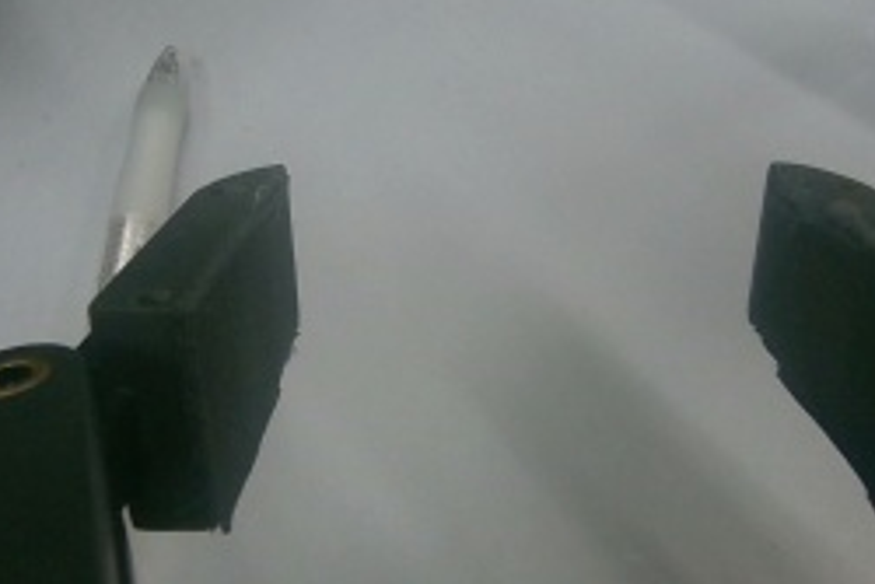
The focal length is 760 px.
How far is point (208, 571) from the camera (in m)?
0.128
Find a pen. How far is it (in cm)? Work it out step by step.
Position in the image: (152, 155)
Edge pixels: (124, 165), (178, 177)
Apparent size = √((178 − 124)² + (177 − 165)²) = 55 px
Real size ≈ 1.3 cm
Distance from the camera = focal length × real size / apparent size = 760 × 1.3 / 55 = 18.0 cm
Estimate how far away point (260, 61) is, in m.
0.195
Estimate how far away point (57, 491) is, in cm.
5.5
